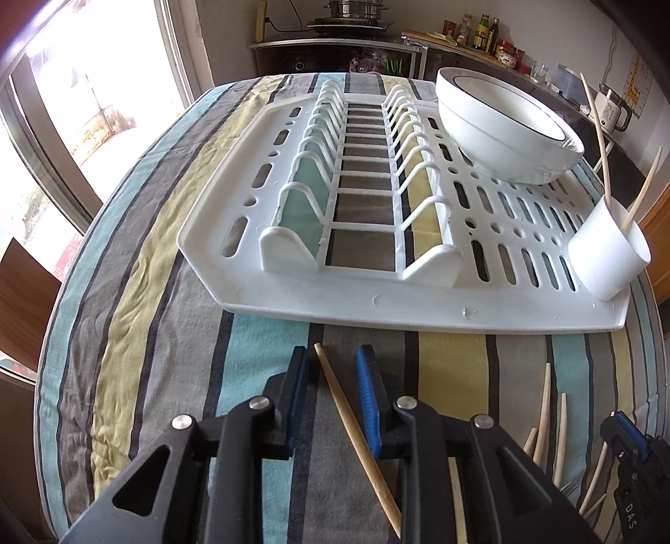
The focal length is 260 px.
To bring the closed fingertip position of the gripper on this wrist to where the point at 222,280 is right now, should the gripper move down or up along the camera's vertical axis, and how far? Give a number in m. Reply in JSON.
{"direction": "up", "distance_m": 0.039}

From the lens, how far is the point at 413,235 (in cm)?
15.2

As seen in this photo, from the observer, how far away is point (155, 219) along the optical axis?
18.0cm

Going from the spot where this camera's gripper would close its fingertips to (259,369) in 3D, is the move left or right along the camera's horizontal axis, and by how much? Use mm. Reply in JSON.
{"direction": "left", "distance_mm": 37}

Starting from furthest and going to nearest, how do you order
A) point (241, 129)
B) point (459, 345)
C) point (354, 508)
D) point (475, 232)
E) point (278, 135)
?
point (241, 129)
point (278, 135)
point (475, 232)
point (459, 345)
point (354, 508)

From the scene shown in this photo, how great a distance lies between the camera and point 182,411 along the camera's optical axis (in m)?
0.113

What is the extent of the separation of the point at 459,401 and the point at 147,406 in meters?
0.178

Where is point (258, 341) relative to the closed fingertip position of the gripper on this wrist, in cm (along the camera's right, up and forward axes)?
(-3.9, 0.6, 0.2)

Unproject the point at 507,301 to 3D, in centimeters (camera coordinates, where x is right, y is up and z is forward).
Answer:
(10.6, -0.8, 12.9)

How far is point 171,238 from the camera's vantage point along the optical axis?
168mm

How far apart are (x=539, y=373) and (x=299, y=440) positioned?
0.487 feet

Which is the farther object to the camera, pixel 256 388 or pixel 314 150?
pixel 314 150

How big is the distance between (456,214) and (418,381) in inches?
4.64

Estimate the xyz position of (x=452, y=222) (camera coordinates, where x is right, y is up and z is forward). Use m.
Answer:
(0.084, 0.045, 0.161)

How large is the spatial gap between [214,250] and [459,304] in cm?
14.6

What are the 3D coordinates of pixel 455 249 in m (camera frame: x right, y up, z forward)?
(0.059, 0.018, 0.110)

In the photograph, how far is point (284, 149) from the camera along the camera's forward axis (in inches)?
7.90

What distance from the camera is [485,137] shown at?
144 millimetres

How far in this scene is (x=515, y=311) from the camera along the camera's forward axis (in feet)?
0.406

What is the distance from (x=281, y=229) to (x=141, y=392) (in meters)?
0.130

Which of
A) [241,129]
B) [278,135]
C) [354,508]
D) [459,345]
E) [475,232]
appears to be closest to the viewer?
[354,508]

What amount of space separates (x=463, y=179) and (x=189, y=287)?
0.747 ft

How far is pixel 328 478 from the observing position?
0.099 m

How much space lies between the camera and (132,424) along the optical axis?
0.106m

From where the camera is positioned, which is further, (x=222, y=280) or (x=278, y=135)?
(x=278, y=135)

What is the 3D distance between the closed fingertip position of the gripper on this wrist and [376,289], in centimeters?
4.1

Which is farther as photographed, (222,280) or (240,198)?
(240,198)
